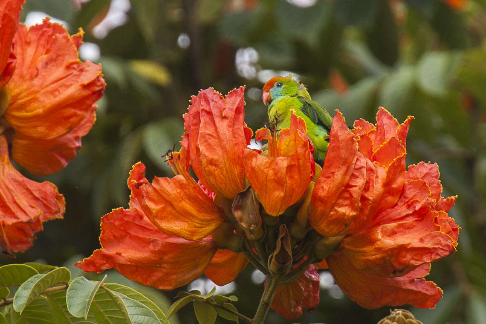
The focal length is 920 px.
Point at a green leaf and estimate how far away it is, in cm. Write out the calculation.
Location: (39, 286)
Opposite edges: (13, 302), (67, 268)
Apparent size = √((67 − 13)² + (302 − 268)²) = 64 px
Actual size ≈ 6.0 cm
Distance = focal length × actual size / apparent size = 920 × 6.0 / 64 = 86.2 cm
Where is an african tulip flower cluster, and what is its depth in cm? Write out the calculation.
Location: (283, 212)
Opposite edges: (105, 215), (455, 224)
Apparent size = √((455 − 105)² + (224 − 215)²) = 350 px
Actual size ≈ 34.1 cm
Distance = focal length × actual size / apparent size = 920 × 34.1 / 350 = 89.6 cm
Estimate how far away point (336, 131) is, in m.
0.874
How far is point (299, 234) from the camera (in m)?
0.889
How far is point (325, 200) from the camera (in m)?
0.861
